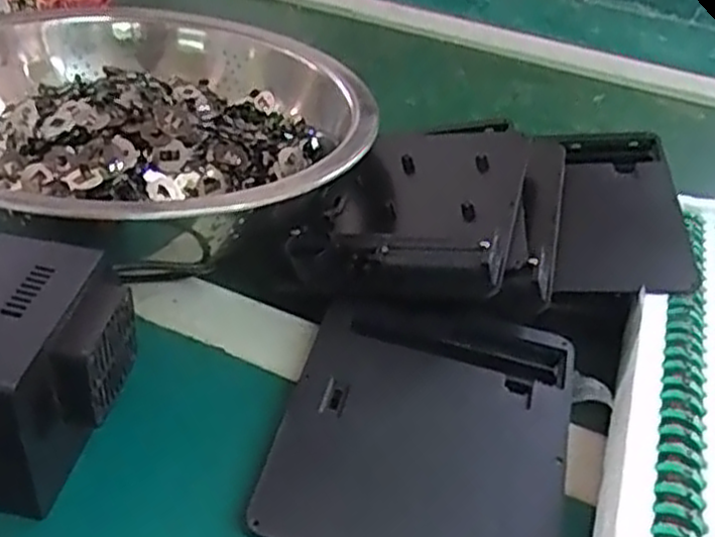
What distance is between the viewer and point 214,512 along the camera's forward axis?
0.279m

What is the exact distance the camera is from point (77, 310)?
0.866 feet

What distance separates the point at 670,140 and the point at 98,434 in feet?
1.618

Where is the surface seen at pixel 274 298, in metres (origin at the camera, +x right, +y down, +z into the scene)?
(-0.040, 0.014, 0.371)

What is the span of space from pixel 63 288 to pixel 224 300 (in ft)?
0.390

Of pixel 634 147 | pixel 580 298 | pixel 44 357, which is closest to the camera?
pixel 44 357

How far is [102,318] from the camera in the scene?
260mm

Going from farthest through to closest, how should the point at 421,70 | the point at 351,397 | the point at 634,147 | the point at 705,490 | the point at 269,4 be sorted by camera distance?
the point at 269,4 → the point at 421,70 → the point at 634,147 → the point at 351,397 → the point at 705,490

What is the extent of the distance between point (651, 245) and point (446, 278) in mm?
112

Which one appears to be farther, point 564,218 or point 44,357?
point 564,218

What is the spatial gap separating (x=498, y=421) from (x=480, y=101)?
1.148 ft

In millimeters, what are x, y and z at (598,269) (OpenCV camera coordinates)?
(115, 0, 375)

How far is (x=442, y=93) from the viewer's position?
620 mm

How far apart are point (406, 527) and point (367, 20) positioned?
1.854 ft

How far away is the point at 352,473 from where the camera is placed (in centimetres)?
29.2

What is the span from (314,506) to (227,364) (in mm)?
87

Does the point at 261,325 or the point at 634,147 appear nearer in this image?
the point at 261,325

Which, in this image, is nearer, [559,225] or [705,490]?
[705,490]

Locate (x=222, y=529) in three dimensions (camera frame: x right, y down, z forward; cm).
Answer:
(-4.9, 9.4, 27.5)

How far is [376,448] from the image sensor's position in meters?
0.301

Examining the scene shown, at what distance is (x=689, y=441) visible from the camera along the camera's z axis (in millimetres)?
302

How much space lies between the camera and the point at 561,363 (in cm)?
34.9

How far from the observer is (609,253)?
0.382 m
